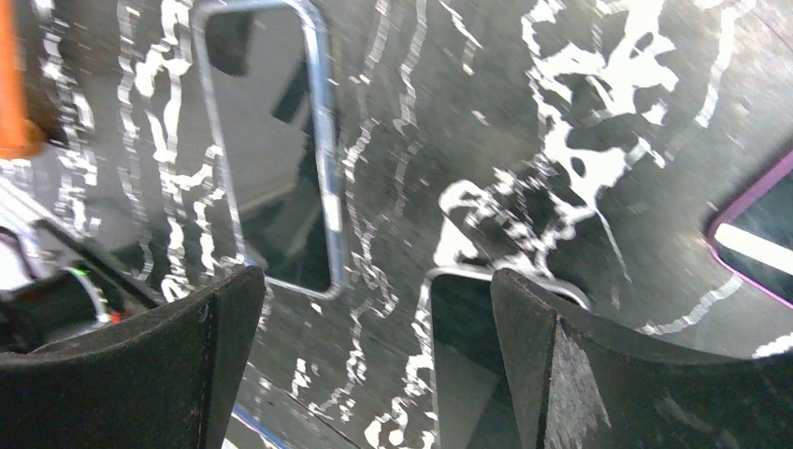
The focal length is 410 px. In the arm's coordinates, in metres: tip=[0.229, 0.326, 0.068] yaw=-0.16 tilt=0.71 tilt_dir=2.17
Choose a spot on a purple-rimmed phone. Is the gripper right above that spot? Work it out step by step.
Purple-rimmed phone: pixel (750, 233)
Spot straight below the gripper: (434, 231)
Error right in the image ~ 0.112 m
Error up in the image ~ 0.023 m
Image right, in the arm's axes = (cos(yaw), sin(yaw)) = (cos(-0.16), sin(-0.16)) = (0.987, -0.159)
Image up, in the arm's axes = (-sin(yaw), cos(yaw)) = (0.159, 0.987)
Move = error right * image right + error up * image up = 0.112 * (0.987, -0.159) + 0.023 * (0.159, 0.987) = (0.114, 0.005) m
Target = tip + move = (0.229, 0.326) + (0.114, 0.005) = (0.343, 0.331) m
Length of the move = sqrt(0.114**2 + 0.005**2) = 0.114 m
Lined up (within 0.02 m)? 0.114 >= 0.02, so no
